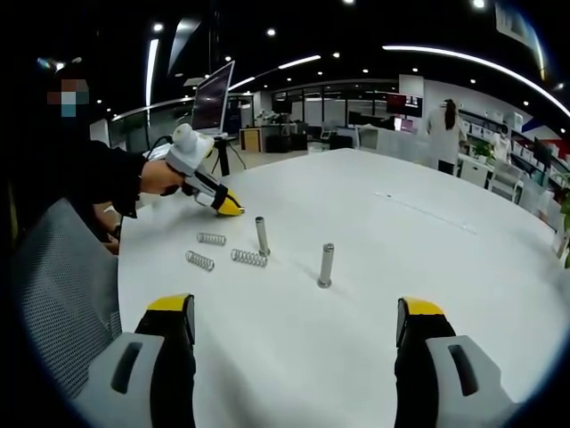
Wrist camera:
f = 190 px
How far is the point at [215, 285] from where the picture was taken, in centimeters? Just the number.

21.5

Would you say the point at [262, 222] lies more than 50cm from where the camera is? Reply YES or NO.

NO

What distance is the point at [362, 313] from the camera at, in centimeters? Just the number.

17.6

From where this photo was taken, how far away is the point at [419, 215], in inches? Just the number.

14.0

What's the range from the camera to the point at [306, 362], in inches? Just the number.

5.2

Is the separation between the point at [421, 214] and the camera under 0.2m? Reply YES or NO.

NO

